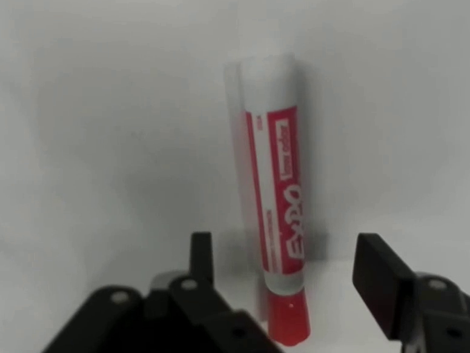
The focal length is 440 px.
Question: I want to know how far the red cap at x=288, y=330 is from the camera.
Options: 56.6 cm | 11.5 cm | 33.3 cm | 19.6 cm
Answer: 19.6 cm

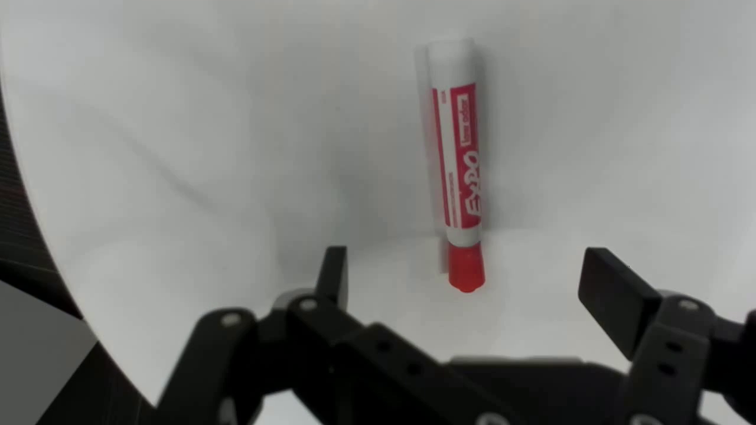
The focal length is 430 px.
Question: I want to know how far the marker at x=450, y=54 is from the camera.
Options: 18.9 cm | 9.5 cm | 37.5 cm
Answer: 18.9 cm

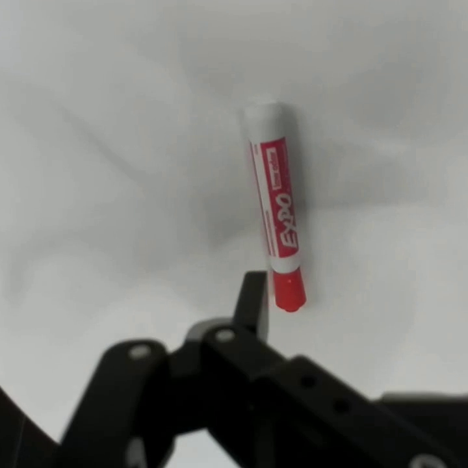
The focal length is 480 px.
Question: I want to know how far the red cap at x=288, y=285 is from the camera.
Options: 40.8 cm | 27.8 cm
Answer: 27.8 cm

